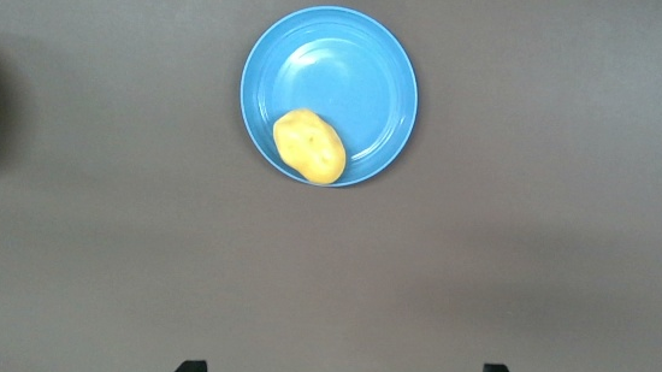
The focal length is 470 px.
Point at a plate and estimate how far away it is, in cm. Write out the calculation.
Position in the image: (353, 63)
Edge pixels: (240, 96), (418, 96)
Size in the image = 418 - 240 = 178 px
True size ≈ 20.0 cm
Depth = focal length * true size / size in the image = 470 * 20.0 / 178 = 52.8 cm
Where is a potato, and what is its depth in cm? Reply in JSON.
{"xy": [309, 146], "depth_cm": 50.6}
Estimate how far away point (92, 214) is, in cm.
57.3
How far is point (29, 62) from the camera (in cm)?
53.1
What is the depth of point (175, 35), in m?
0.53
